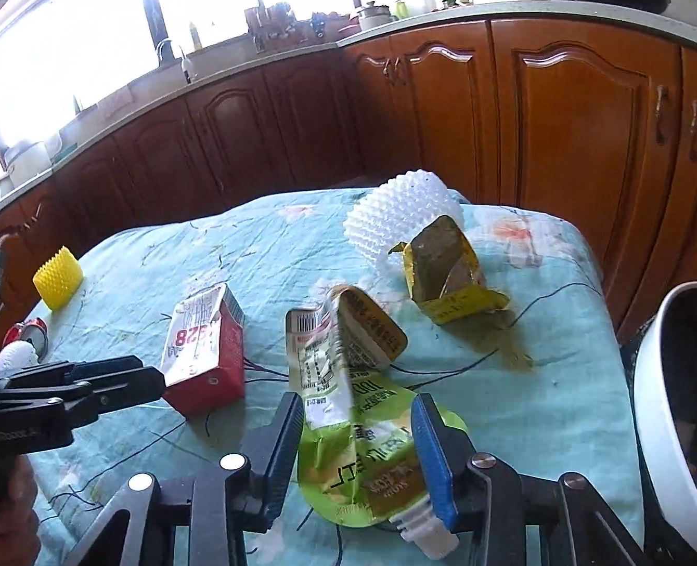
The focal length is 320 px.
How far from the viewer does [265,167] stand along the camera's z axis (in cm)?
130.9

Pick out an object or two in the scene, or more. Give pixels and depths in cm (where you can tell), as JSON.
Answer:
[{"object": "yellow wrapper", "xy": [447, 274], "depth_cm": 15.9}, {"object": "yellow foam net", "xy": [57, 279]}, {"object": "bin", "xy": [660, 430]}, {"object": "red can", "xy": [30, 333]}, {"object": "white foam net", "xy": [400, 216]}, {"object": "green pouch", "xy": [363, 461], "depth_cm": 10.3}]

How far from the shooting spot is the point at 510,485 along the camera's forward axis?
59 mm

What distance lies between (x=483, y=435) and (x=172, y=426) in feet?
0.568

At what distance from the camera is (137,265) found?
35.6cm

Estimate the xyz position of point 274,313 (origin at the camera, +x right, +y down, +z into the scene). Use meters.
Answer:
(-0.052, 0.021, 0.220)

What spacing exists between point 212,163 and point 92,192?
0.571 m

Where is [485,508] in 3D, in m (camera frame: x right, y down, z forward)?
(0.032, 0.050, 0.055)

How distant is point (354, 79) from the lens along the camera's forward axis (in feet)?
3.729

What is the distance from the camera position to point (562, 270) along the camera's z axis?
18.9 centimetres

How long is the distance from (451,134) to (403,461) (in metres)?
0.919

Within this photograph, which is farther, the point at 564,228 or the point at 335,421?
the point at 564,228

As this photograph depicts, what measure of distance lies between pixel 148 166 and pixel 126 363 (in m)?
1.299

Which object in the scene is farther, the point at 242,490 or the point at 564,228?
the point at 564,228

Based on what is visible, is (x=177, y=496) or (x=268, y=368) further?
(x=268, y=368)

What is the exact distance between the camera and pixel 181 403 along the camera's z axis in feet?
0.508

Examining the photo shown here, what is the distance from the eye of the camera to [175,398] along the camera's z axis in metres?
0.152

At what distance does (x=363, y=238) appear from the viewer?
0.207 metres
